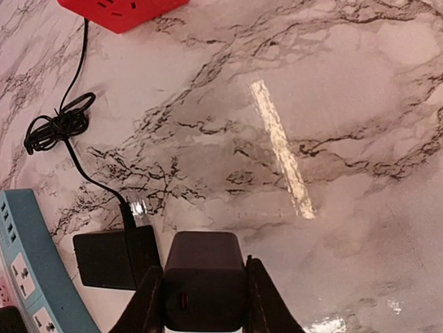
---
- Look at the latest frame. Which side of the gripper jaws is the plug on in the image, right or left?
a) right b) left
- b
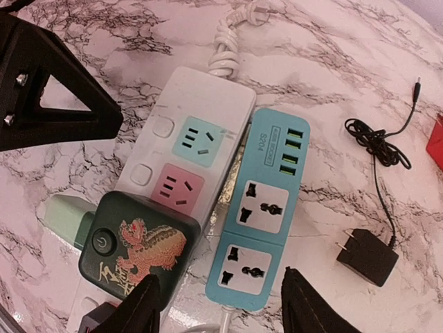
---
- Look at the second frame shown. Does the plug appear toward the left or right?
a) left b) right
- b
